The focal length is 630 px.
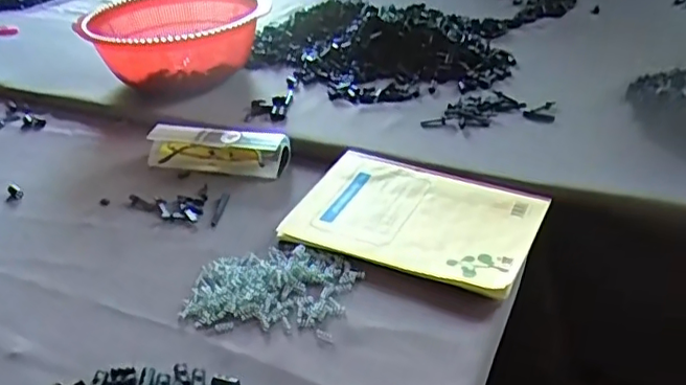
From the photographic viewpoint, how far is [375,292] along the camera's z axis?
19.64 inches

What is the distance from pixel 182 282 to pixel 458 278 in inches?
8.98

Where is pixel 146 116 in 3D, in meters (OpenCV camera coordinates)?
(-0.253, -0.098, 0.808)

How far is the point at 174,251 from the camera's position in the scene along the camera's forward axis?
22.34 inches

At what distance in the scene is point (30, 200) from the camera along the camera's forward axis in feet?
2.17

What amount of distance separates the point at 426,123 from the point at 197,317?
0.35 m

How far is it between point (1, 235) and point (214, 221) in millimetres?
208

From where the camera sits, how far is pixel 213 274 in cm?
52.4

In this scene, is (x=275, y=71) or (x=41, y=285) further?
(x=275, y=71)

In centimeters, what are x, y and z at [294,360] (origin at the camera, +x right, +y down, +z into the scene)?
(-3.4, 11.9, 44.4)

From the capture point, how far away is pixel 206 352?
17.82 inches

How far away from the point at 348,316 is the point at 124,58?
49.0 cm

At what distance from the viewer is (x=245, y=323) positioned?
477 millimetres

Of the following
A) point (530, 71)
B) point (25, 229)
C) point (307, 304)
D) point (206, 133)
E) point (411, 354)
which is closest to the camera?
point (411, 354)

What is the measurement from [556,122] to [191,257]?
1.380 feet

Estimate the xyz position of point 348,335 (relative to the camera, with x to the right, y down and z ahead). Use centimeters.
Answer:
(0.4, 10.5, 46.2)

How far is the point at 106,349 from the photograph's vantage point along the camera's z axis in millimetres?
466

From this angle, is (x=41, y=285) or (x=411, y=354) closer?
(x=411, y=354)

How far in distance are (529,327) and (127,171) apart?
47.0 cm

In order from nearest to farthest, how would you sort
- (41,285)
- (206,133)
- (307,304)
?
(307,304) < (41,285) < (206,133)

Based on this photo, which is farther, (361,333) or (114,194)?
(114,194)

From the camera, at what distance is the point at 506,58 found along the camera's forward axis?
840mm

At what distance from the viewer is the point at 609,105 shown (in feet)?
2.39
